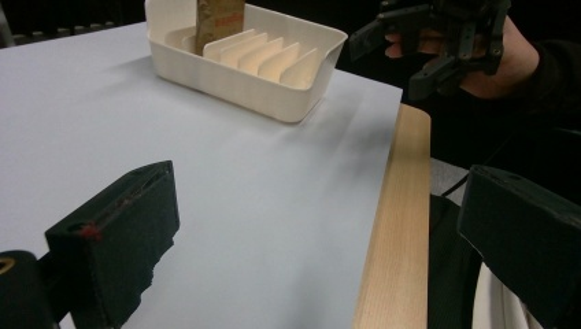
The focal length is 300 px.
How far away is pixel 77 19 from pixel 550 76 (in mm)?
2672

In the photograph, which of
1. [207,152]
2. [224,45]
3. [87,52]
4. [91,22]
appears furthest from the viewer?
[91,22]

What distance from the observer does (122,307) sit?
0.212 ft

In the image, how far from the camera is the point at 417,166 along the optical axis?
0.380 metres

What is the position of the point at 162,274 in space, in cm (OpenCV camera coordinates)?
(-8.0, 6.9, 18.5)

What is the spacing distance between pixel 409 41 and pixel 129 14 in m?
1.493

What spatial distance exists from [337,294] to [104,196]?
170 mm

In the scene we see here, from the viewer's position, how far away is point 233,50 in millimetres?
365

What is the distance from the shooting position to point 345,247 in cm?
23.0

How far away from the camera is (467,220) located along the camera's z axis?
83 mm

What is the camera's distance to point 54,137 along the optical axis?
0.874 ft

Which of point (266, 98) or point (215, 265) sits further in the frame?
point (266, 98)

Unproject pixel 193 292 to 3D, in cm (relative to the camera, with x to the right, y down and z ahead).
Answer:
(-5.9, 7.8, 18.1)

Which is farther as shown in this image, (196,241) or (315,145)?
(315,145)

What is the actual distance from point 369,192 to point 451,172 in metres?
1.375

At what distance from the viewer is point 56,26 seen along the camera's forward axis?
1982mm

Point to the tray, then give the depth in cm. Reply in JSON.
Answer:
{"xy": [274, 88], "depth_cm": 33.0}

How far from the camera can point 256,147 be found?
313 mm
